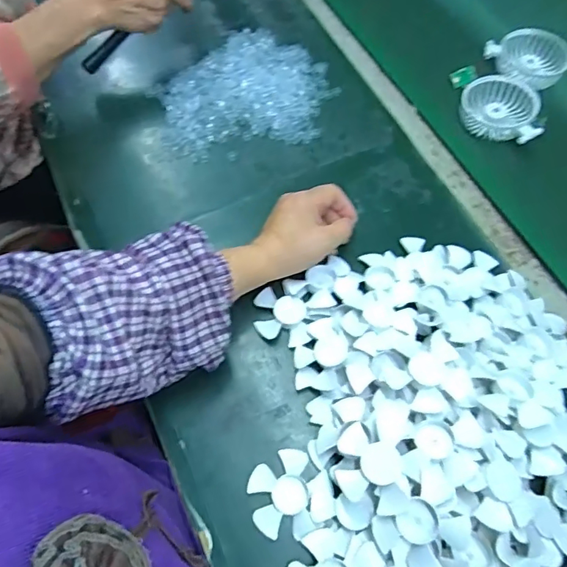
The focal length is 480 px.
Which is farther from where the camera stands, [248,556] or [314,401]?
[314,401]

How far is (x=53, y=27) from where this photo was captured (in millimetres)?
554

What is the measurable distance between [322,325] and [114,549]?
28.3cm

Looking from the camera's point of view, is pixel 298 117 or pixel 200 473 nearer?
pixel 200 473

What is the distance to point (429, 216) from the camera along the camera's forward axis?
549mm

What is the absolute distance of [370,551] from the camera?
1.254 feet

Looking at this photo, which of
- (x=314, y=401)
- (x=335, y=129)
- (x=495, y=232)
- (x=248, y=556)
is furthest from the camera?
(x=335, y=129)

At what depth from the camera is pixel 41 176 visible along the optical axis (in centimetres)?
78.6

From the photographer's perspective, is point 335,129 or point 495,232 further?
point 335,129

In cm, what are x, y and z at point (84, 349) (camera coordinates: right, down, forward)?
(-12.6, 4.2, 30.5)

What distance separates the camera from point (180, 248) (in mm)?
396

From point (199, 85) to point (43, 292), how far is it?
417 mm

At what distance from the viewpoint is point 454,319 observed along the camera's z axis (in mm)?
468

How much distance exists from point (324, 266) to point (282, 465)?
0.200 metres

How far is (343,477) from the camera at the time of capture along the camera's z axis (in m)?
0.384

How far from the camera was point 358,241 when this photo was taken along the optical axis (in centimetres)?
53.3

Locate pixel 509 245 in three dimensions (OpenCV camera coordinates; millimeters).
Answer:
(253, -42, 540)

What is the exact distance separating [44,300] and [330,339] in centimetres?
25.5

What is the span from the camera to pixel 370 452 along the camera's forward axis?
1.256ft

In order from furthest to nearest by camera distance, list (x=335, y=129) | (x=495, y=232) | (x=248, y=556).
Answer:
1. (x=335, y=129)
2. (x=495, y=232)
3. (x=248, y=556)

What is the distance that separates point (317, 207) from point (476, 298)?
0.191 m

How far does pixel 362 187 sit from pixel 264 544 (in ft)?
1.268

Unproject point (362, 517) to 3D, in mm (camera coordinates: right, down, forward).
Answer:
(65, 193, 397)
